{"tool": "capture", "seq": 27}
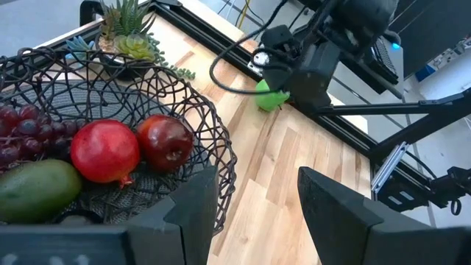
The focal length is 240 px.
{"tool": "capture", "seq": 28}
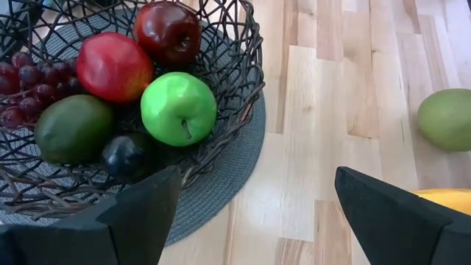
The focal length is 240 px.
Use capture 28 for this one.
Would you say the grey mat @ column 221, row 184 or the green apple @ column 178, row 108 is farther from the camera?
the grey mat
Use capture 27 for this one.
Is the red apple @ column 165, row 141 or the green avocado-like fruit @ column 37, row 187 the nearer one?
The green avocado-like fruit is closest.
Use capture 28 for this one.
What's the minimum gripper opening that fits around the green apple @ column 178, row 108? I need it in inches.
3.1 inches wide.
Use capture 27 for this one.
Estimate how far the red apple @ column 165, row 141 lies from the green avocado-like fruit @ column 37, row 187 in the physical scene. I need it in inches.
5.7 inches
